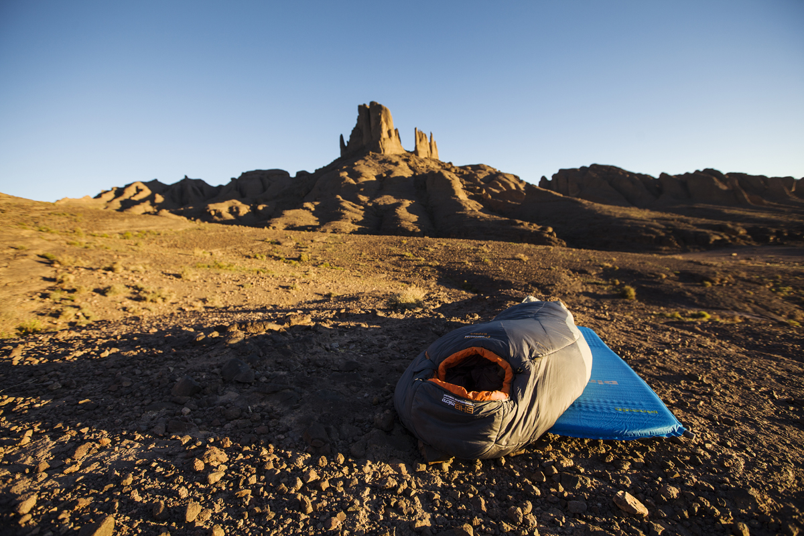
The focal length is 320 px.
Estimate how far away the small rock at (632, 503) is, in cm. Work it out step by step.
Edge pixels: (615, 494), (646, 516)
Physical size ≈ 37.5 cm
Size in pixels = √((646 − 615)² + (516 − 494)²) = 38 px
Depth = focal length × physical size / size in pixels = 320 × 37.5 / 38 = 315.8 cm
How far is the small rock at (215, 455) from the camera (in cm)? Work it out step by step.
Edge pixels: (209, 447), (225, 462)
Physical size ≈ 23.8 cm
Size in pixels = √((225 − 209)² + (462 − 447)²) = 22 px
Depth = focal length × physical size / size in pixels = 320 × 23.8 / 22 = 346.2 cm
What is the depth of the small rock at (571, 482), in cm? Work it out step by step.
Edge pixels: (560, 479), (585, 484)
Physical size ≈ 28.2 cm
Size in pixels = √((585 − 560)² + (484 − 479)²) = 25 px
Depth = focal length × physical size / size in pixels = 320 × 28.2 / 25 = 361.0 cm
